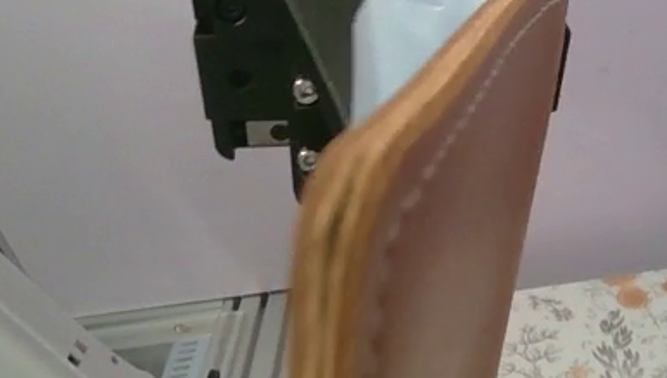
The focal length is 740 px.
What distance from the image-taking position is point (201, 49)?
0.637 feet

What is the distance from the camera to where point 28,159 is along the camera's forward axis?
724 millimetres

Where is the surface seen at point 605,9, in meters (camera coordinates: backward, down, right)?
(-0.588, -0.145, 0.220)

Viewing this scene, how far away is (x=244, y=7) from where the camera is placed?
7.40 inches

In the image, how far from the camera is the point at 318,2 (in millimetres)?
176

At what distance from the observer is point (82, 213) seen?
752 mm

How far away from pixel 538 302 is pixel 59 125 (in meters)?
0.46

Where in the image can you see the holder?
(424, 309)

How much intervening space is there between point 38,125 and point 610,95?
508 mm

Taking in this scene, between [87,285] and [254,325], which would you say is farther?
[87,285]

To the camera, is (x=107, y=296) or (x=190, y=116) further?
(x=107, y=296)

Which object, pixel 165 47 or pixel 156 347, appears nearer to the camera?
pixel 165 47

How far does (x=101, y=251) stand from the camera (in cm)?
77.5

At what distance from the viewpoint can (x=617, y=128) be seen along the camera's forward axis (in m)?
0.64

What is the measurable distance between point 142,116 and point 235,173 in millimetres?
95

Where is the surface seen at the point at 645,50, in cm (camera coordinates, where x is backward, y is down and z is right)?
(-60.1, -11.5, 26.0)

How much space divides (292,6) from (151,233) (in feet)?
2.01

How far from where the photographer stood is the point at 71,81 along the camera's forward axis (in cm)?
67.9
